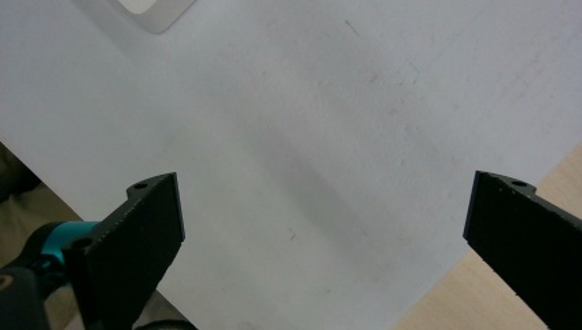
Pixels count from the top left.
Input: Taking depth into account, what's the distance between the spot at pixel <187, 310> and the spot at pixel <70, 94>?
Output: 17.7 centimetres
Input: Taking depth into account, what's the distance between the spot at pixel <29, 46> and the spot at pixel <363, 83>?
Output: 23.9 centimetres
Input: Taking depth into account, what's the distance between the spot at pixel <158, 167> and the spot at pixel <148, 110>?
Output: 4.1 centimetres
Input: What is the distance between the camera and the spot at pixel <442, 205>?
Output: 21.9 centimetres
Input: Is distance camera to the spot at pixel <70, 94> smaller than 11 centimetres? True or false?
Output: false
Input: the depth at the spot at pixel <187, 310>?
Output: 21.8 centimetres
